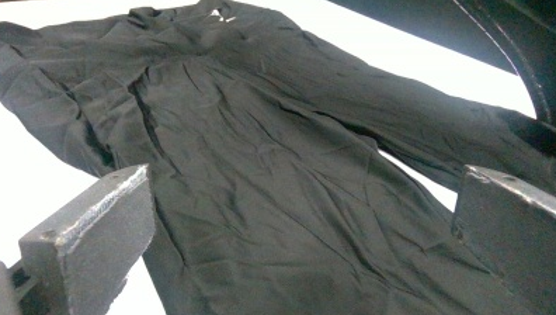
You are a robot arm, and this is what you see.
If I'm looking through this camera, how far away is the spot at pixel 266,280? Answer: 152 mm
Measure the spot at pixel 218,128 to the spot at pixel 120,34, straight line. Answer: 187 mm
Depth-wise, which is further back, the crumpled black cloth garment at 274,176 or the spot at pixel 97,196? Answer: The crumpled black cloth garment at 274,176
